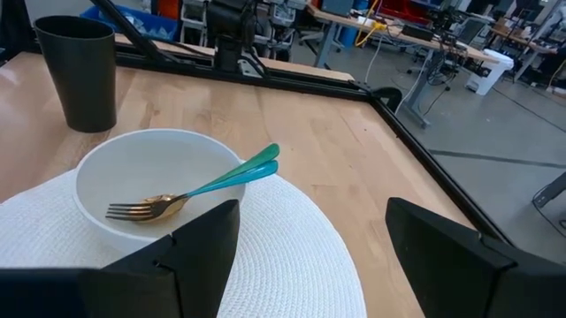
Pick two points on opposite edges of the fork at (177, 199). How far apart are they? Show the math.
Real size: about 16.8 cm
Opposite edges: (110, 218), (275, 172)
Size in the image = sqrt((275 - 110)^2 + (218 - 172)^2) = 171 px
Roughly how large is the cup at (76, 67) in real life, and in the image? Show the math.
Real size: about 14.1 cm
Opposite edges: (73, 17), (80, 131)
Size in the image = sqrt((80 - 73)^2 + (131 - 17)^2) = 114 px
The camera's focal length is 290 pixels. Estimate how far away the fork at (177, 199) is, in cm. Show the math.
Depth = focal length * real size / size in the image = 290 * 16.8 / 171 = 28.5 cm
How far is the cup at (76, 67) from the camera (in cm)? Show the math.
Depth = focal length * real size / size in the image = 290 * 14.1 / 114 = 35.9 cm
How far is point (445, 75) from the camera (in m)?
3.974
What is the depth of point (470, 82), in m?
4.214
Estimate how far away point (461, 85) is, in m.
4.401
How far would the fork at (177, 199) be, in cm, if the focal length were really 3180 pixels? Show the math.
Depth = focal length * real size / size in the image = 3180 * 16.8 / 171 = 312.4 cm
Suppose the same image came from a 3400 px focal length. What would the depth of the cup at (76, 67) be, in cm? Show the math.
Depth = focal length * real size / size in the image = 3400 * 14.1 / 114 = 420.5 cm
